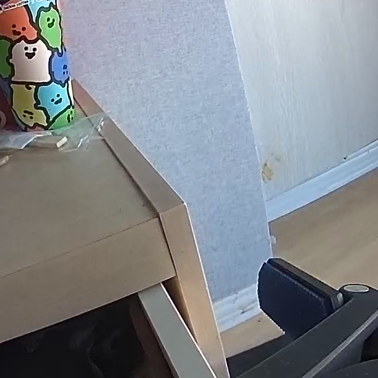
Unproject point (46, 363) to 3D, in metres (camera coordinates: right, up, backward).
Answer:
(-0.082, -0.108, -0.257)

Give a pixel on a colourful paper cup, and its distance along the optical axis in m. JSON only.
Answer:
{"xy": [30, 58], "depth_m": 0.380}

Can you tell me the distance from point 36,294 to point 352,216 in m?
0.978

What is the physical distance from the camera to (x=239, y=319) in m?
0.919

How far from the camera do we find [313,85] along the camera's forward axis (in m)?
1.031

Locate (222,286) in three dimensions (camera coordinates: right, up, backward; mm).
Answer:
(65, -182, -855)

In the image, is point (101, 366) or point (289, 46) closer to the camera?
point (101, 366)

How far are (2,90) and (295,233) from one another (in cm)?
83.2

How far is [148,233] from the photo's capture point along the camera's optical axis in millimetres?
268

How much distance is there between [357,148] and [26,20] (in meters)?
1.016

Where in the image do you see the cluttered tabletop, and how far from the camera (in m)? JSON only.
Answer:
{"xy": [70, 213], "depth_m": 0.291}

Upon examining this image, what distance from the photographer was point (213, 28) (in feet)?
2.108

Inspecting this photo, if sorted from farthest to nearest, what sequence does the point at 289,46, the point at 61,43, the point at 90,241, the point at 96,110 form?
the point at 289,46
the point at 96,110
the point at 61,43
the point at 90,241

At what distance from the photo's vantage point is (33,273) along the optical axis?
25.1 centimetres

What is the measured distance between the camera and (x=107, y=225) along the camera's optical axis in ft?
0.887

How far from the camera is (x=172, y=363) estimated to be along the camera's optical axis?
23.5 centimetres

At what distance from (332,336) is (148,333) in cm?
21.3

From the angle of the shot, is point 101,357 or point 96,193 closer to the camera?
point 101,357

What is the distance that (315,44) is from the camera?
3.247ft
